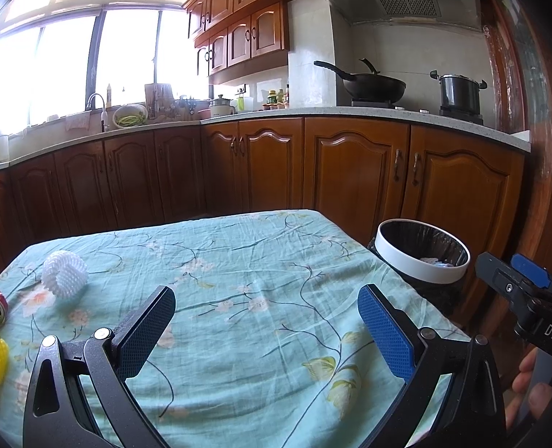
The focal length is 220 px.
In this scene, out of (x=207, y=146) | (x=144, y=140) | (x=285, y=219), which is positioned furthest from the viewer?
(x=207, y=146)

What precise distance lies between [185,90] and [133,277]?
2172 mm

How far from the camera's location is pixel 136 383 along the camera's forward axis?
0.137 meters

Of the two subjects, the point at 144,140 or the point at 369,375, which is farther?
the point at 144,140

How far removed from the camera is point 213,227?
471 millimetres

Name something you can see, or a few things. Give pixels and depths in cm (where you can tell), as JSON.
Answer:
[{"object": "wok", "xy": [373, 84], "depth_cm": 77.5}, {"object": "white foam net", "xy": [65, 277]}, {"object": "pot", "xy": [458, 93]}, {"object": "sink", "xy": [102, 113], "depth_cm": 119.7}, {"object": "teal floral tablecloth", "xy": [239, 274], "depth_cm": 32.0}]

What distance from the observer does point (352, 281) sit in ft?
0.991

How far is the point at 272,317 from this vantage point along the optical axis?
244 mm

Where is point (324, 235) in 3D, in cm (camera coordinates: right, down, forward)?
(9.6, 2.2, 43.5)

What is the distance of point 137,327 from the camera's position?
0.067 m

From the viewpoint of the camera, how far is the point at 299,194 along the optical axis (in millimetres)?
1048

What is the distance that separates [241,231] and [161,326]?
1.226 ft

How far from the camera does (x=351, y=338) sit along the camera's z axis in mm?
194

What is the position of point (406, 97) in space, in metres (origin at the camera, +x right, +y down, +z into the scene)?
(0.760, -0.721, 0.974)

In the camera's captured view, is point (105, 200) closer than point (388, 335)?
No

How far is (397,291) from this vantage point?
26.8 cm

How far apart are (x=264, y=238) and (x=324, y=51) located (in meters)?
1.177

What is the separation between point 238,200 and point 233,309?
46.43 inches
